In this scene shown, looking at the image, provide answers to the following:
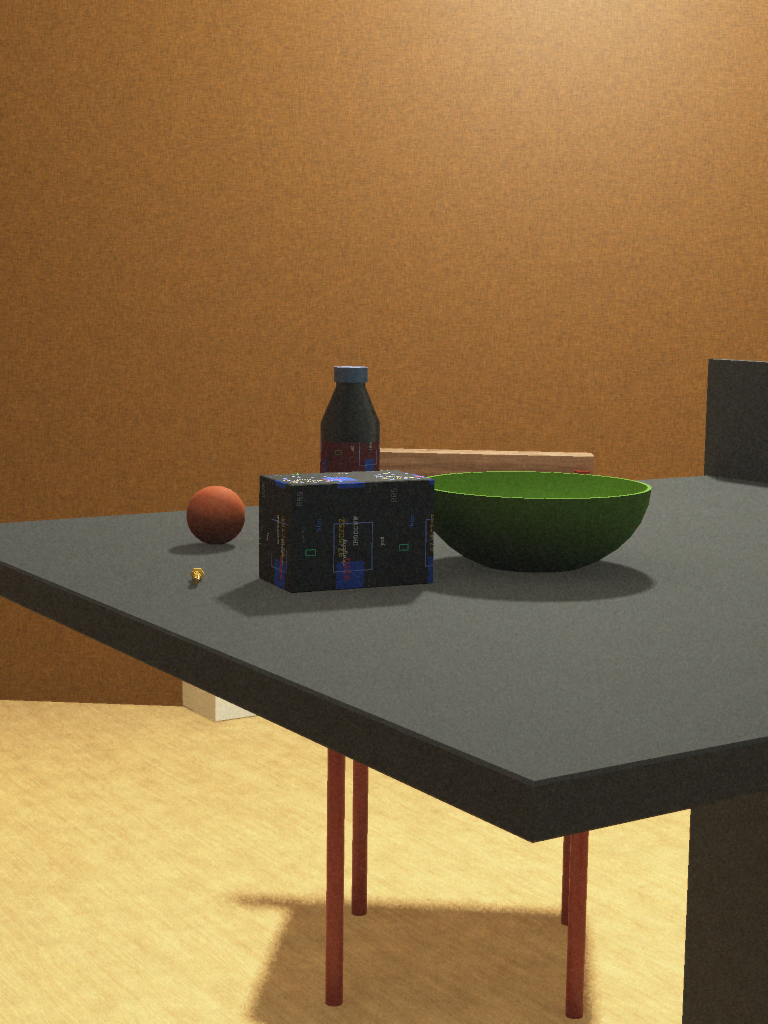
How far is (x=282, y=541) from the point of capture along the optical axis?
4.025ft

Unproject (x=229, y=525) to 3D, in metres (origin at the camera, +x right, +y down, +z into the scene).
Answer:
(-0.136, 0.012, 1.423)

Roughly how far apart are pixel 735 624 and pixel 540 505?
20.1cm

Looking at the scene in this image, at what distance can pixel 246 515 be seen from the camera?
5.372 feet

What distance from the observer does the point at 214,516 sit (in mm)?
1417

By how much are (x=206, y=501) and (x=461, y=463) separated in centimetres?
144.2

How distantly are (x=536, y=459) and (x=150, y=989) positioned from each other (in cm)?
109.4

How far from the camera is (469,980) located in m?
2.672

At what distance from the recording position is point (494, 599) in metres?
1.202

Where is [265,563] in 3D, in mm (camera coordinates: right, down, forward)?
(-92, 40, 1263)

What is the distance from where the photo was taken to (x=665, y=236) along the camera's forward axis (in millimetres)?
4132

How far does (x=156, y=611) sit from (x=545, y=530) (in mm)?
318

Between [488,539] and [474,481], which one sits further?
[474,481]

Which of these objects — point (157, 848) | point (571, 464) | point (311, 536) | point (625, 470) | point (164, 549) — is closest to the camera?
point (311, 536)

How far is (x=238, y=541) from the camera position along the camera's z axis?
4.809 feet

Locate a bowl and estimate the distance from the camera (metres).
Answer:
[536, 521], 1.264 metres

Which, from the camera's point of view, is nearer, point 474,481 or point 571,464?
point 474,481

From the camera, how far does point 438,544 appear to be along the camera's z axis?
4.803 ft
